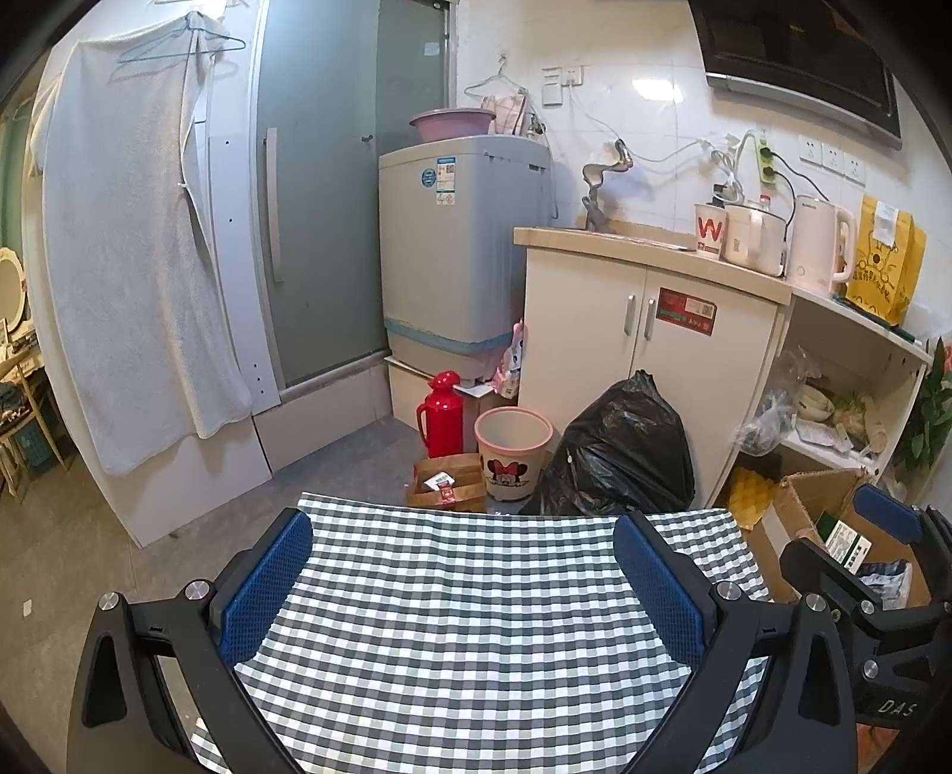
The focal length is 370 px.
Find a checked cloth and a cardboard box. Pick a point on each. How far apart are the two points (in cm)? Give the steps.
Checked cloth: at (428, 640), depth ≈ 28.5 cm
Cardboard box: at (467, 495), depth ≈ 83.5 cm
Difference in the image plane ≈ 4.5 cm
Depth difference = 83.5 − 28.5 = 55.0 cm
Total distance = √(difference in the image plane² + depth difference²) = √(4.5² + 55.0²) = 55.2 cm
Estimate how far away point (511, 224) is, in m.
1.001
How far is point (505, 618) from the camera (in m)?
0.306
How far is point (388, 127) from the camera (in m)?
1.066
